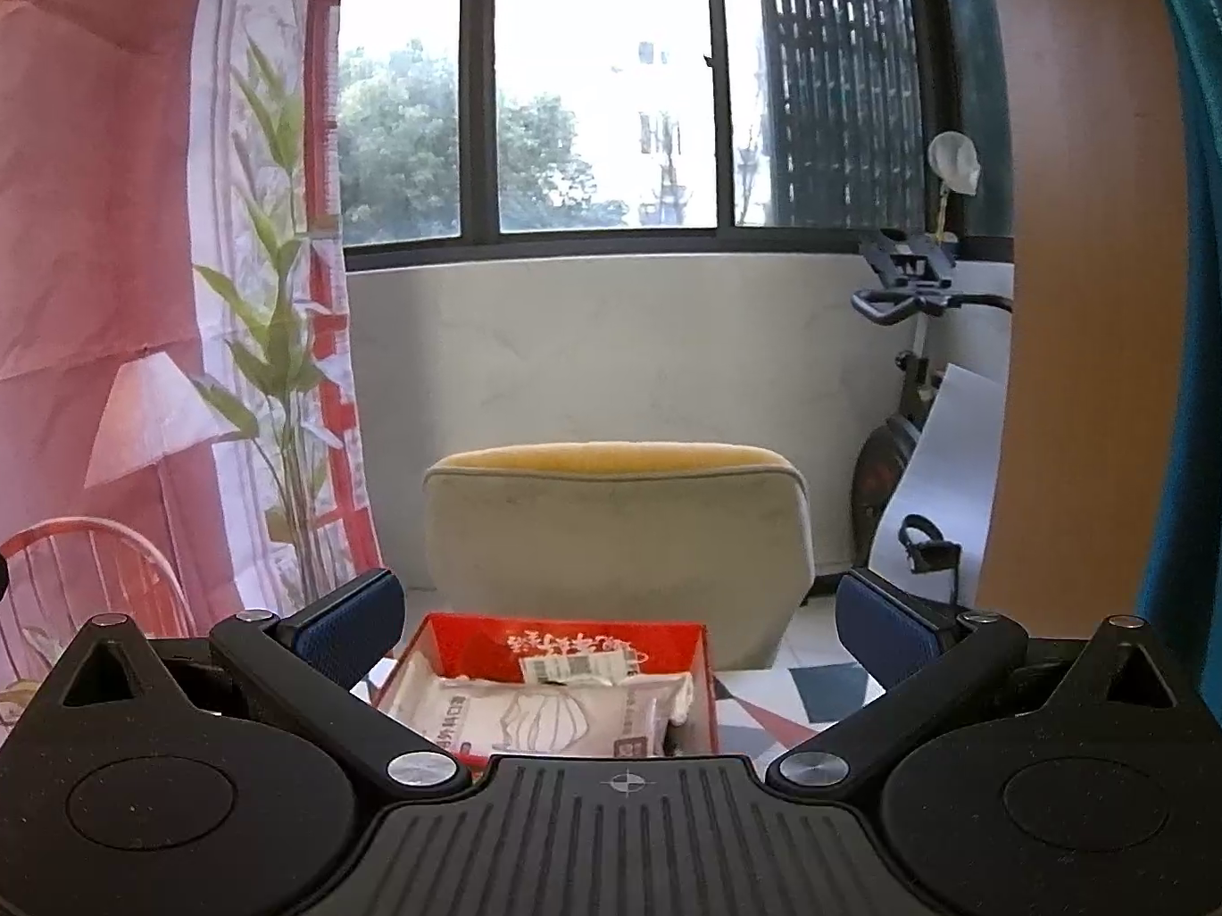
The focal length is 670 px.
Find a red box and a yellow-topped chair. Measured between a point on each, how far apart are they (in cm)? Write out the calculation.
Red box: at (562, 642), depth ≈ 69.1 cm
Yellow-topped chair: at (620, 535), depth ≈ 68.1 cm
Difference across the image ≈ 13.6 cm
Depth difference = 69.1 − 68.1 = 1.0 cm
Total distance = √(difference across the image² + depth difference²) = √(13.6² + 1.0²) = 13.6 cm
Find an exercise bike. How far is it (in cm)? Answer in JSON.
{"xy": [906, 363], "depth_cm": 157.8}
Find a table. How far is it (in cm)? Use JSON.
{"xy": [817, 695], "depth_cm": 72.6}
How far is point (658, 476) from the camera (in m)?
0.64
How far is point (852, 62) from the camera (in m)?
1.88
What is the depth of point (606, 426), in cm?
193.9
